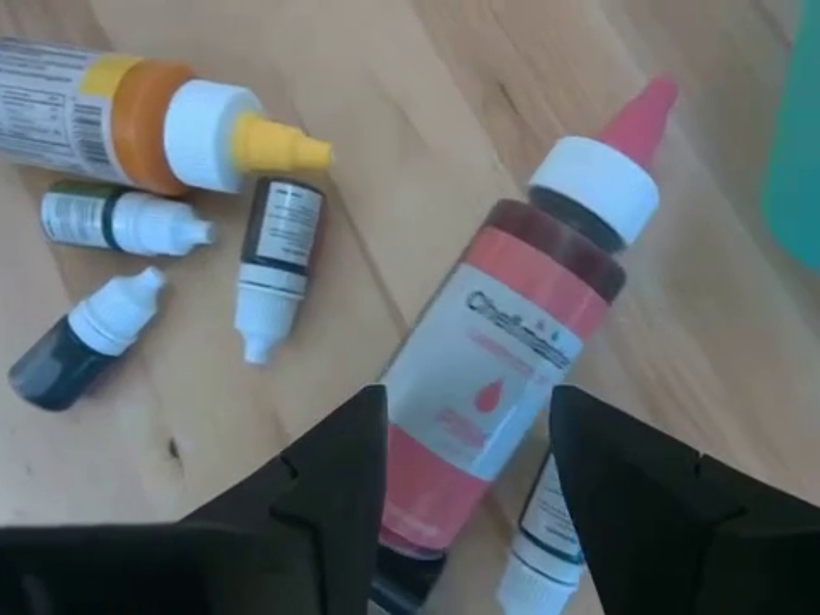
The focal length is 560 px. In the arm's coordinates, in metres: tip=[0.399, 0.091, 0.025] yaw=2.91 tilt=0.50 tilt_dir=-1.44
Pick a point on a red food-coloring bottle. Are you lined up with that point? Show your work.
Red food-coloring bottle: pixel (492, 368)
Spot straight below the gripper: (472, 403)
Error right in the image ≈ 0.004 m
Error up in the image ≈ 0.007 m
Image right, in the arm's axes = (cos(yaw), sin(yaw)) = (cos(2.91), sin(2.91)) = (-0.973, 0.230)
Image up, in the arm's axes = (-sin(yaw), cos(yaw)) = (-0.230, -0.973)
Move = error right · image right + error up · image up = 0.004 · (-0.973, 0.230) + 0.007 · (-0.230, -0.973) = (-0.006, -0.006) m
Goal = tip + move = (0.399, 0.091) + (-0.006, -0.006) = (0.393, 0.085) m
Distance to move = √((-0.006)² + (-0.006)²) = 0.008 m
Lined up (within 0.02 m)? 0.008 < 0.02, so yes
